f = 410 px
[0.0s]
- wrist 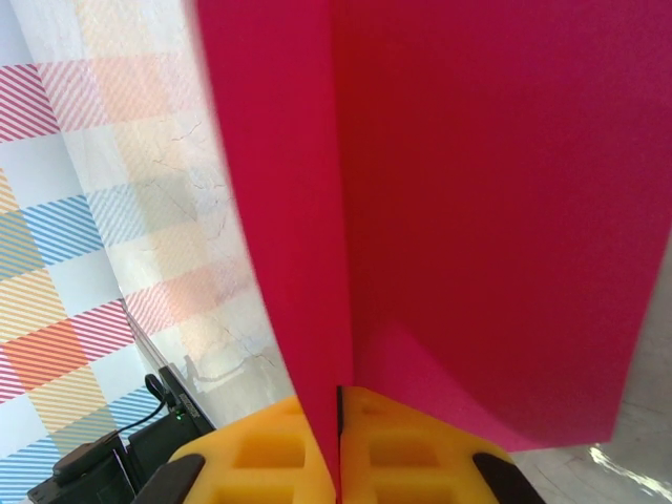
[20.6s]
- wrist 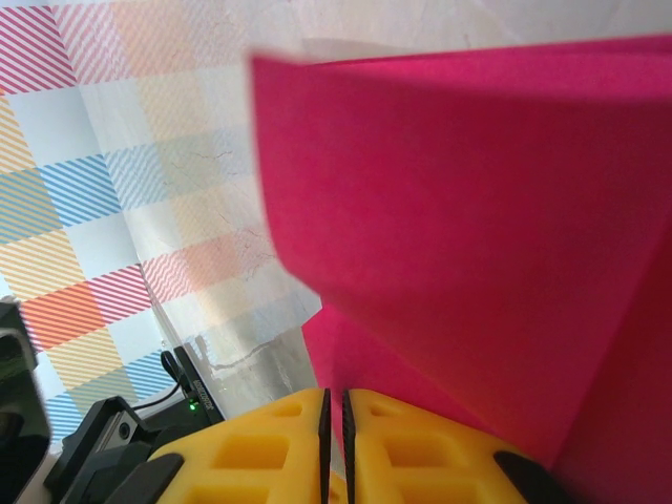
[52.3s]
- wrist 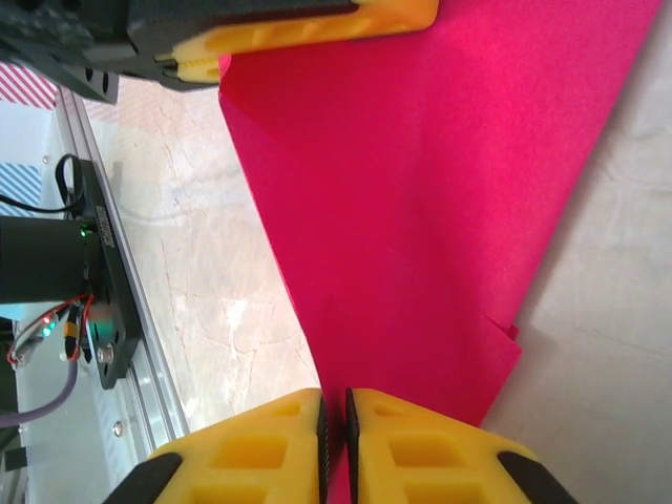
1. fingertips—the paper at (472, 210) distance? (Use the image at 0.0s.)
5.2 cm
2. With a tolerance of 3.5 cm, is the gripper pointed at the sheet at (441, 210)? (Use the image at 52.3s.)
No
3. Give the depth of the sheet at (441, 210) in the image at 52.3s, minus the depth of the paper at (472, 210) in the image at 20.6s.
4.5 cm
